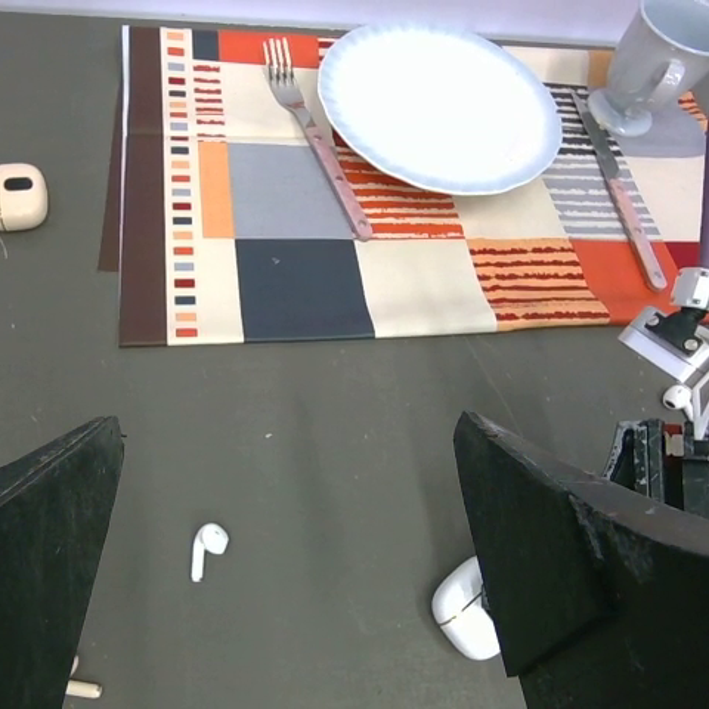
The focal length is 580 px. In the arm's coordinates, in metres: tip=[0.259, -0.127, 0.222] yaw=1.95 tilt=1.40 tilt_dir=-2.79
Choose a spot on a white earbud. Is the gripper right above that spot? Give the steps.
White earbud: pixel (210, 539)
Where the gripper would land: (233, 569)
Offset right in the image ≈ -0.014 m
Offset up in the image ≈ 0.014 m
Image right, in the arm's axes = (cos(yaw), sin(yaw)) = (cos(1.95), sin(1.95)) = (-0.370, 0.929)
Image up, in the arm's axes = (-sin(yaw), cos(yaw)) = (-0.929, -0.370)
Move = offset right · image right + offset up · image up = -0.014 · (-0.370, 0.929) + 0.014 · (-0.929, -0.370) = (-0.008, -0.018) m
New position = tip + move = (0.259, -0.127) + (-0.008, -0.018) = (0.251, -0.145) m
Distance to move = √((-0.008)² + (-0.018)²) = 0.01970 m
Lined up (within 0.02 m)? 0.01970 < 0.02, so yes
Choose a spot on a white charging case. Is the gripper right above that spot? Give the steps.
White charging case: pixel (14, 191)
Where the gripper would land: (233, 569)
Offset right in the image ≈ -0.167 m
Offset up in the image ≈ 0.239 m
Image right, in the arm's axes = (cos(yaw), sin(yaw)) = (cos(1.95), sin(1.95)) = (-0.370, 0.929)
Image up, in the arm's axes = (-sin(yaw), cos(yaw)) = (-0.929, -0.370)
Move = offset right · image right + offset up · image up = -0.167 · (-0.370, 0.929) + 0.239 · (-0.929, -0.370) = (-0.160, -0.244) m
New position = tip + move = (0.259, -0.127) + (-0.160, -0.244) = (0.099, -0.371) m
Distance to move = √((-0.160)² + (-0.244)²) = 0.292 m
Lined up (within 0.02 m)? 0.292 ≥ 0.02, so no
